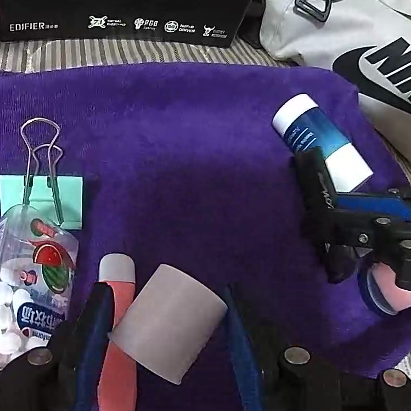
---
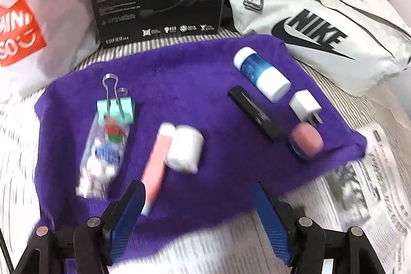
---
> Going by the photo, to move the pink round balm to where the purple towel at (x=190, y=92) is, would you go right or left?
left
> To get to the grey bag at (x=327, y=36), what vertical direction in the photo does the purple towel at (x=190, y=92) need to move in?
up
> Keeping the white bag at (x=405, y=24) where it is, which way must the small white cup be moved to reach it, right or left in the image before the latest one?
right
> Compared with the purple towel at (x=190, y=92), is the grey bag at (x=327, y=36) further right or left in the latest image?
right
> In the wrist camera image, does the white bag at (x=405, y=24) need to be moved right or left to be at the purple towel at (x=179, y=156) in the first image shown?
left
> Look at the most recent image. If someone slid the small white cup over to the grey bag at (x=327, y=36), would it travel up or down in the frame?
up
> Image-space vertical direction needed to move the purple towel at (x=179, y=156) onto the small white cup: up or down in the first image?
down
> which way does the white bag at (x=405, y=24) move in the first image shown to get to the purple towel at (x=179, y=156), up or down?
down
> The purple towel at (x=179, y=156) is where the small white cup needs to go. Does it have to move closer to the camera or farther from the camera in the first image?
farther
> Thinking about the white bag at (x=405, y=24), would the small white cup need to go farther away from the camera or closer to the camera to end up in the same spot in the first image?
farther
